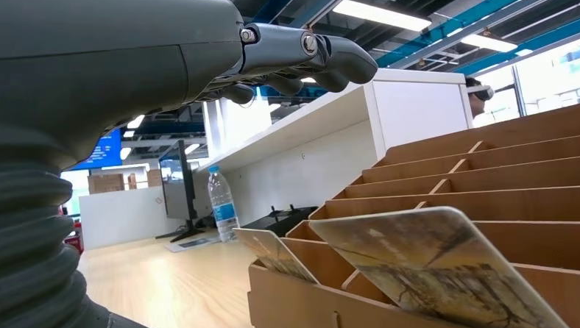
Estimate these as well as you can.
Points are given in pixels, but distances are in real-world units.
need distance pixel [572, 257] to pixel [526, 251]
1.4cm.
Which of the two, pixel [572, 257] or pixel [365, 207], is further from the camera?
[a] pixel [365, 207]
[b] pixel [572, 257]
a
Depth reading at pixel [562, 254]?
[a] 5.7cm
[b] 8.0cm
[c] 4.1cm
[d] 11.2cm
d
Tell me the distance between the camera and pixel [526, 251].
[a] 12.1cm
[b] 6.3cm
a
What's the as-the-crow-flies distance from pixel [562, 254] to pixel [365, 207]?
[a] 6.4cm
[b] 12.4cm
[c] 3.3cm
b
